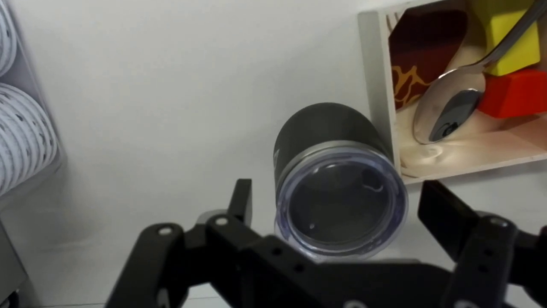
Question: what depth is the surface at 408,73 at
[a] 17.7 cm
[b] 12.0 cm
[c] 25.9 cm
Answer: c

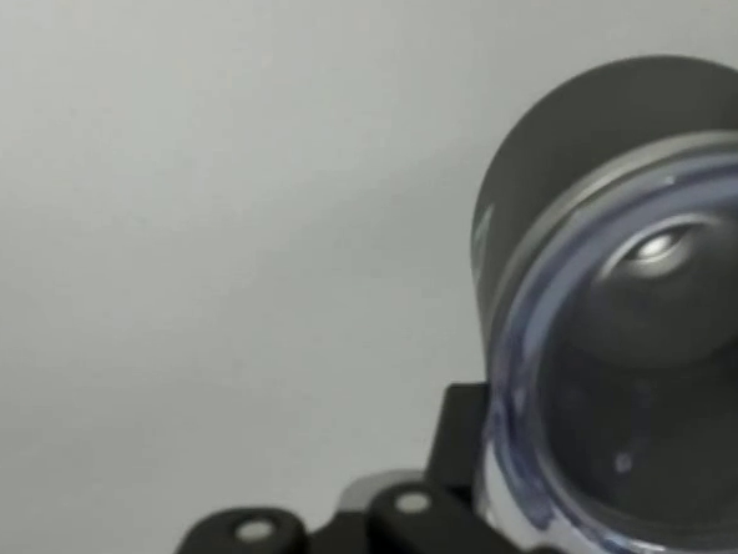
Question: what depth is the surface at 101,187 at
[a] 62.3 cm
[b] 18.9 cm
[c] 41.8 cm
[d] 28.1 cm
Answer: d

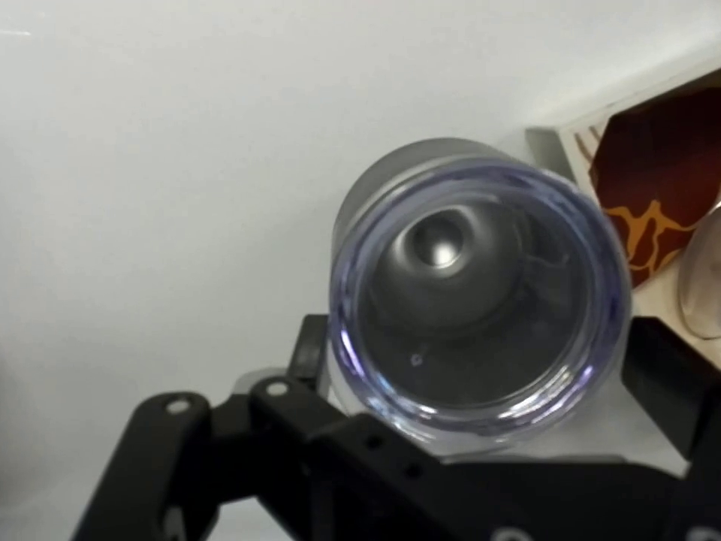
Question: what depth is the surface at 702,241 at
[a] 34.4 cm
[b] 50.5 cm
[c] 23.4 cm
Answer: c

